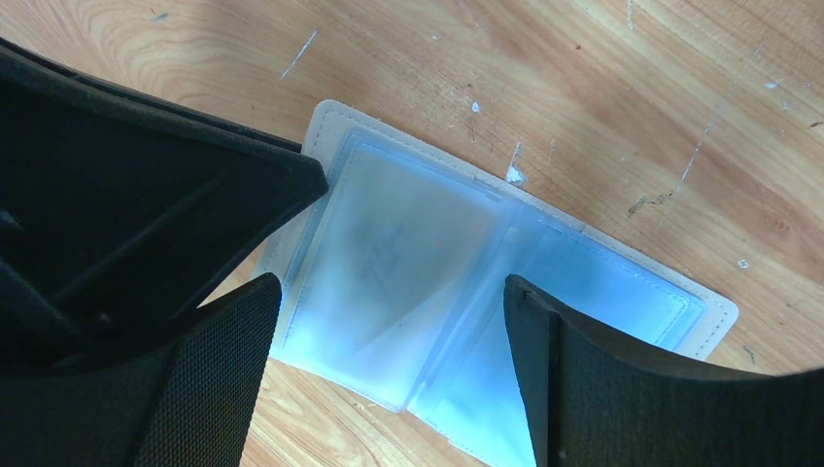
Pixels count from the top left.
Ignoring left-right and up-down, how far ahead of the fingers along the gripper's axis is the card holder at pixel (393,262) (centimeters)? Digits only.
1.3
